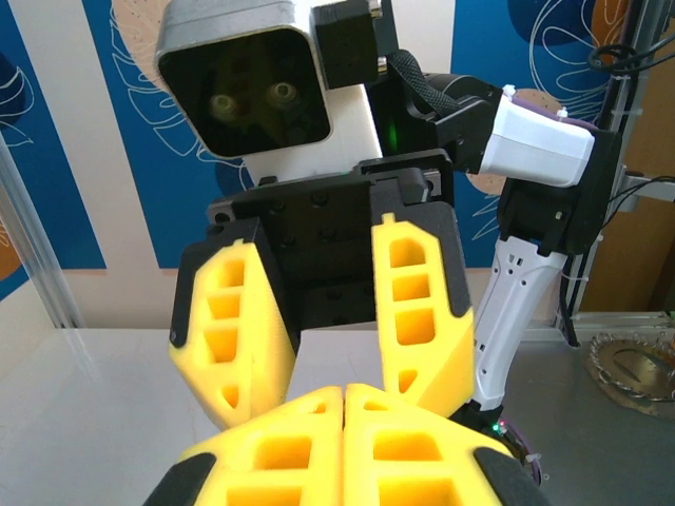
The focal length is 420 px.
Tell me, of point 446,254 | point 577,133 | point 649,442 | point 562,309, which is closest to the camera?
point 446,254

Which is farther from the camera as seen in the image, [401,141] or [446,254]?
[401,141]

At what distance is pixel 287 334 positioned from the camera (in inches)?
6.33

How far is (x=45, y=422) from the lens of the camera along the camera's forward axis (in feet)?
2.180

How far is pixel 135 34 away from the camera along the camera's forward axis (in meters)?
0.618

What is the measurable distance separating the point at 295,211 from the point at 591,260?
2.403 ft

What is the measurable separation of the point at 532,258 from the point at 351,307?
0.316m

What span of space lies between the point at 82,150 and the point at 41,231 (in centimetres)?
20.5

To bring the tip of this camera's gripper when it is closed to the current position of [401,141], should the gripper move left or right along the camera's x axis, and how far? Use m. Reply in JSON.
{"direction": "right", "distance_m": 0.036}

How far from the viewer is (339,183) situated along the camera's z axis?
142mm

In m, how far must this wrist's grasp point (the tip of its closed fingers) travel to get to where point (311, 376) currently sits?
0.658

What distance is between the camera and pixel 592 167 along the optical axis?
1.246 feet

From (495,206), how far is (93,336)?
826 mm

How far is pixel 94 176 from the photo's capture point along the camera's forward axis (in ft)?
2.422

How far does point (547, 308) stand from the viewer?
0.798 metres

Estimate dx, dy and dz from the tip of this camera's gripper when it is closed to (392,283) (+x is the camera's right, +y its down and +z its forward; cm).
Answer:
(1.4, -2.6, 2.4)

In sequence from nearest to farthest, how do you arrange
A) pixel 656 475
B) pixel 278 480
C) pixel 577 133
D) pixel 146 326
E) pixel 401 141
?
pixel 278 480
pixel 401 141
pixel 577 133
pixel 656 475
pixel 146 326

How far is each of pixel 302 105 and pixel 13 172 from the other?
84.2 centimetres

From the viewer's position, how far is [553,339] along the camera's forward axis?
2.543 ft

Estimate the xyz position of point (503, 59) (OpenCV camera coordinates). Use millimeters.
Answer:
(242, -283, 603)

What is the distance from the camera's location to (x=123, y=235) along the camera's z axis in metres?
0.795

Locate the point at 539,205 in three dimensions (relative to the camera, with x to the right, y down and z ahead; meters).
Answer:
(0.199, -0.047, 0.408)

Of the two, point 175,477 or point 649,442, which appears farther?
point 649,442

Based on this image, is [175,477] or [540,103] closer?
[175,477]

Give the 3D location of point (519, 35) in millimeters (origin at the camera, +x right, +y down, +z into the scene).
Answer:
(259, -310, 586)

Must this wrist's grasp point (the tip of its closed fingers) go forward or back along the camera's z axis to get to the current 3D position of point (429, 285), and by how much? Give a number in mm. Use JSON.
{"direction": "forward", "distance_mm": 22}

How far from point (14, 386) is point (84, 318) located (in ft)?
0.641
